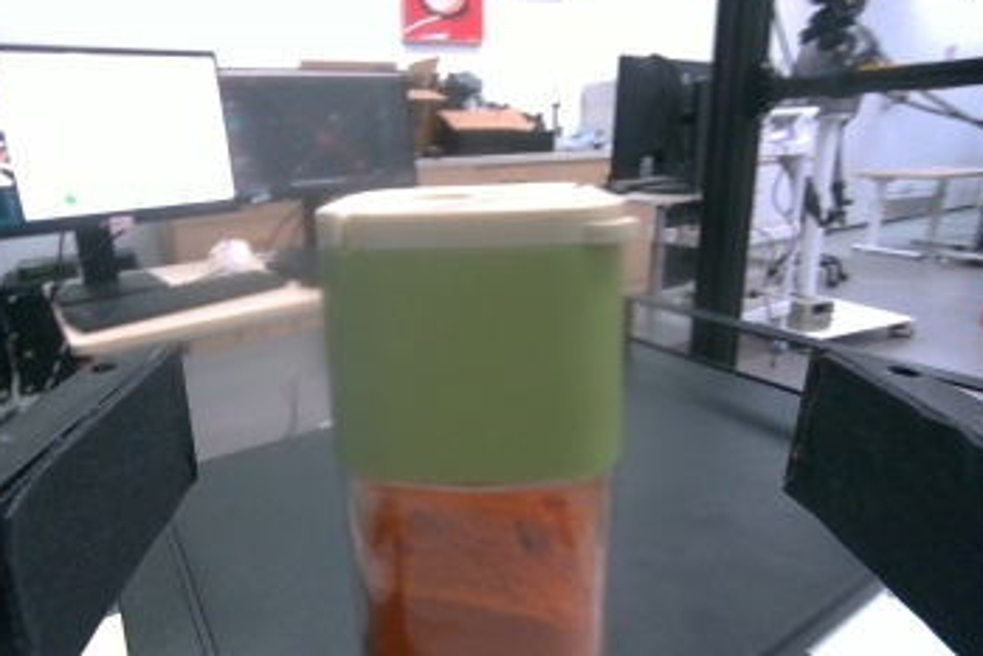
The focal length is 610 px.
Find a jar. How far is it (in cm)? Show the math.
Location: (474, 404)
Edge pixels: (333, 419), (621, 419)
Size in the image = 621 - 333 = 288 px
True size: about 5.8 cm
Distance = focal length * true size / size in the image = 610 * 5.8 / 288 = 12.3 cm
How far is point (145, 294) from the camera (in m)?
1.28
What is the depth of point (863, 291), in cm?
342.0
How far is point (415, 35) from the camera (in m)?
3.22
